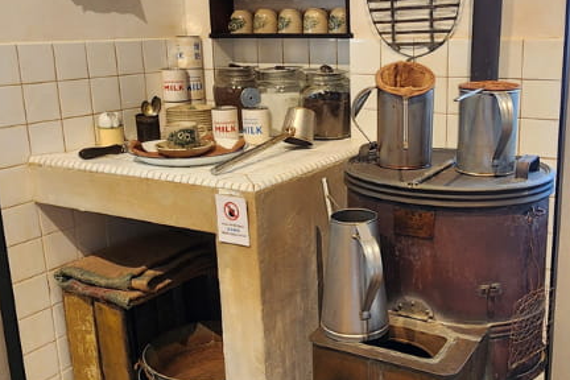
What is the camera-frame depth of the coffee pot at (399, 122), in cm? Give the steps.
Opposite edges: (407, 60), (403, 170)
Actual size parallel to the image plane ≈ 28.2 cm
Size in the image = sqrt((407 - 403)^2 + (170 - 60)^2) = 110 px
Focal length ≈ 640 px
Distance from the camera = focal length * actual size / size in the image = 640 * 28.2 / 110 = 164.1 cm
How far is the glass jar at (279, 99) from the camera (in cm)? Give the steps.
Opposite edges: (279, 65), (279, 133)
Actual size parallel to the image plane ≈ 24.0 cm
Size in the image = 133 - 65 = 68 px
Distance from the camera = focal length * actual size / size in the image = 640 * 24.0 / 68 = 225.9 cm
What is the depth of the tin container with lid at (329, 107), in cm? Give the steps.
Opposite edges: (326, 65), (326, 140)
Actual size parallel to the image plane ≈ 25.0 cm
Size in the image = 140 - 65 = 75 px
Distance from the camera = focal length * actual size / size in the image = 640 * 25.0 / 75 = 213.3 cm
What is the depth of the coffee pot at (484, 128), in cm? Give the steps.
Opposite edges: (489, 81), (487, 176)
Actual size parallel to the image plane ≈ 23.4 cm
Size in the image = sqrt((489 - 487)^2 + (176 - 81)^2) = 95 px
Distance from the camera = focal length * actual size / size in the image = 640 * 23.4 / 95 = 157.6 cm
